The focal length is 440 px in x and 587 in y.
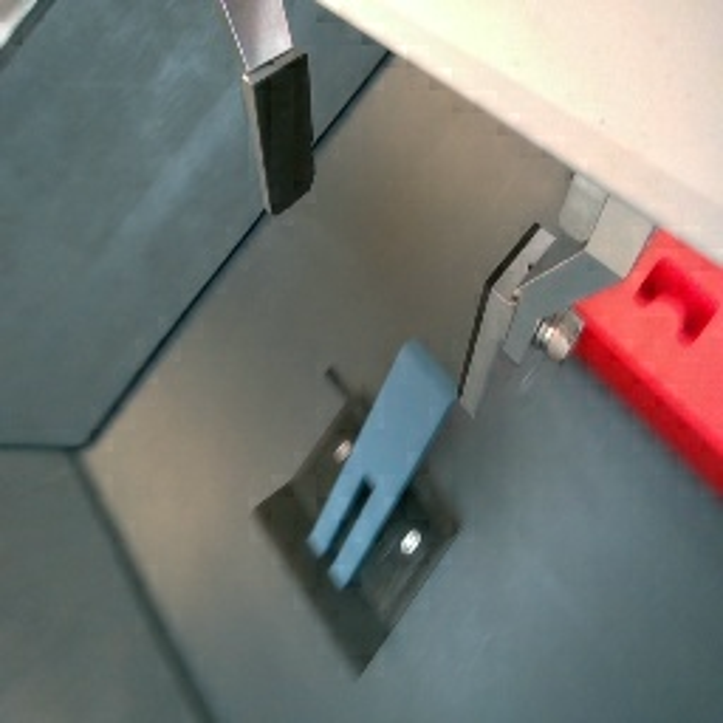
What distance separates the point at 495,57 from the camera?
0.079 m

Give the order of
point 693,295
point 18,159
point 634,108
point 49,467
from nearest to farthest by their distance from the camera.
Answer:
1. point 634,108
2. point 693,295
3. point 18,159
4. point 49,467

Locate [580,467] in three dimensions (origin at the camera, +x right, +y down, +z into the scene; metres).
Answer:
(0.171, 0.060, 0.329)

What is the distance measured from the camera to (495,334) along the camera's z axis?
0.116 m

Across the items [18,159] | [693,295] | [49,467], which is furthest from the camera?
[49,467]

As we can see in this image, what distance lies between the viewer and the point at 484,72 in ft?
0.267

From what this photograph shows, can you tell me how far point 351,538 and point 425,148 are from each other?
0.272 m

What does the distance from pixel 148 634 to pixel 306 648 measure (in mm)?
137

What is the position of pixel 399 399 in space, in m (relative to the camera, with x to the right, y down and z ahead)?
(0.029, 0.018, 0.276)

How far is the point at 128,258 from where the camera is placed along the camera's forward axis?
405 mm

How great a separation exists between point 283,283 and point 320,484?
0.147 metres

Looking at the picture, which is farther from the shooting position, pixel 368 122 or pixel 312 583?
pixel 368 122

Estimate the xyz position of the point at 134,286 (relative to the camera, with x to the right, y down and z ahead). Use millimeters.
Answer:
(-206, -53, 411)

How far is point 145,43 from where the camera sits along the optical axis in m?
0.374

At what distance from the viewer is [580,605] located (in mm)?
312

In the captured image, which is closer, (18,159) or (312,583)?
(312,583)

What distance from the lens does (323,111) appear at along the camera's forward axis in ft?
1.414

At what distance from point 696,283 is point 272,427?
327 millimetres

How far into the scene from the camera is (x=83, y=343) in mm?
409

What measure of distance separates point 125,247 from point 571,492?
40.9cm

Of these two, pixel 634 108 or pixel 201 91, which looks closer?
pixel 634 108

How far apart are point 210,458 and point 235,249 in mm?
155

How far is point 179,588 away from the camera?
0.381 m
